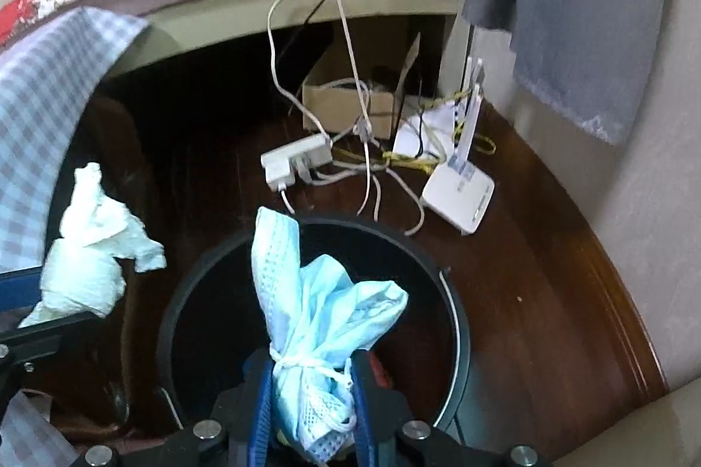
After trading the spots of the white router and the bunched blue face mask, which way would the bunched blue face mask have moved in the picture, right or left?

Right.

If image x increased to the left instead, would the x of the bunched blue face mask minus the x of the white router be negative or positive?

Positive.

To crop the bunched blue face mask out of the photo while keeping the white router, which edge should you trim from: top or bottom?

Bottom.

